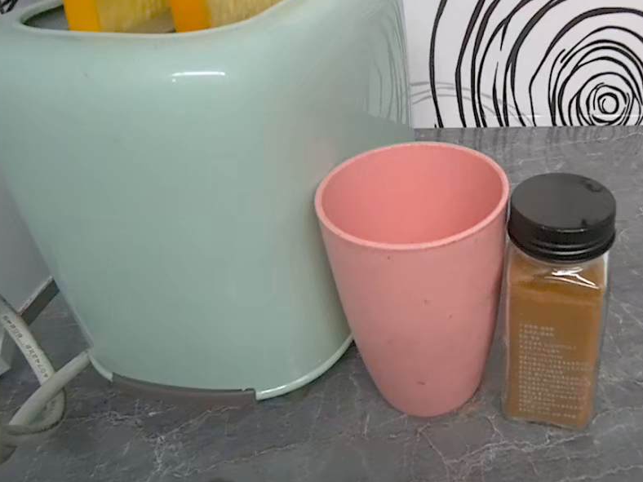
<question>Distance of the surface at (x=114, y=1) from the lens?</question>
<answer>23.6 cm</answer>
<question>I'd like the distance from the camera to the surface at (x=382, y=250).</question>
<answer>19.8 cm</answer>
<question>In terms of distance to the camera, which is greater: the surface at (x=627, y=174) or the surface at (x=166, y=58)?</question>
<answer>The surface at (x=627, y=174)</answer>
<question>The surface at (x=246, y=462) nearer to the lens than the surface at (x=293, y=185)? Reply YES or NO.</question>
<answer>NO</answer>
